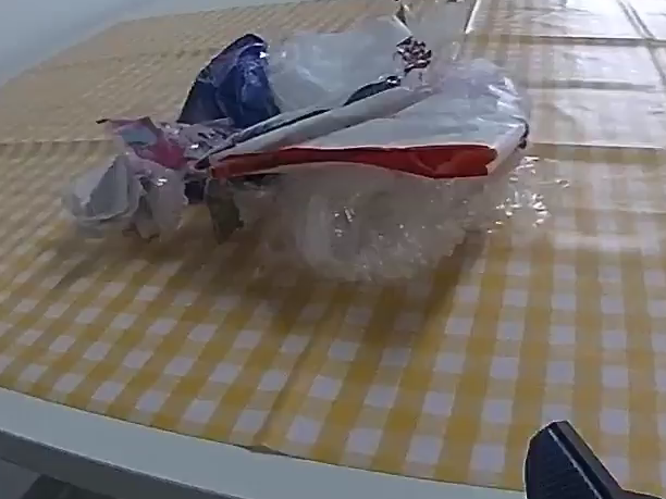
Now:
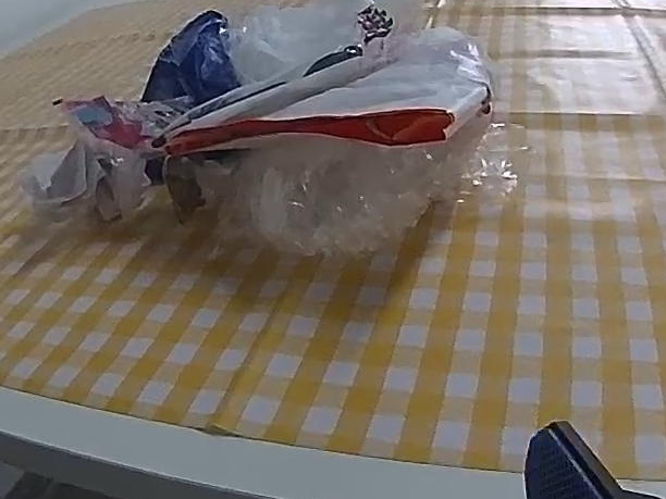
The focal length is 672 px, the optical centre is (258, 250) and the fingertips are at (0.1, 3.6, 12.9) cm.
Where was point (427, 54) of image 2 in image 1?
[466, 88]
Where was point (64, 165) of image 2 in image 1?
[104, 182]
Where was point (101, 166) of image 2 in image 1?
[142, 185]
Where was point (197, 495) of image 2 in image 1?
out of view
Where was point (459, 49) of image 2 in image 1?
[496, 83]
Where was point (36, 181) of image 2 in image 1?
[76, 196]
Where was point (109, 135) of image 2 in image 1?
[153, 155]
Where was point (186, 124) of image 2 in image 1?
[230, 148]
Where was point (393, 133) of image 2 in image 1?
[436, 166]
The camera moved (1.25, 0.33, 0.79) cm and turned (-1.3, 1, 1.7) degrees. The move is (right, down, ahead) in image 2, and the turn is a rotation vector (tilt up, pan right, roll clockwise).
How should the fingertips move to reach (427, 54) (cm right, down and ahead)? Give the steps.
In image 1: (466, 88)
Lens distortion: too large to triangulate
Estimated depth ≈ 28.3 cm
Right of the camera ≈ 7.5 cm
Down from the camera ≈ -8.7 cm
Offset = (right, down, depth) - fingertips = (7.5, -8.7, 28.3) - (0.1, 3.6, 12.9) = (7.4, -12.3, 15.4) cm
Is that point where the fingertips would close? no
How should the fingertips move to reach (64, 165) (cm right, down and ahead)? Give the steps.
In image 1: (104, 182)
Lens distortion: too large to triangulate
Estimated depth ≈ 32.8 cm
Right of the camera ≈ -9.8 cm
Down from the camera ≈ -4.3 cm
Offset = (right, down, depth) - fingertips = (-9.8, -4.3, 32.8) - (0.1, 3.6, 12.9) = (-9.9, -7.9, 19.9) cm
Is that point where the fingertips would close? no
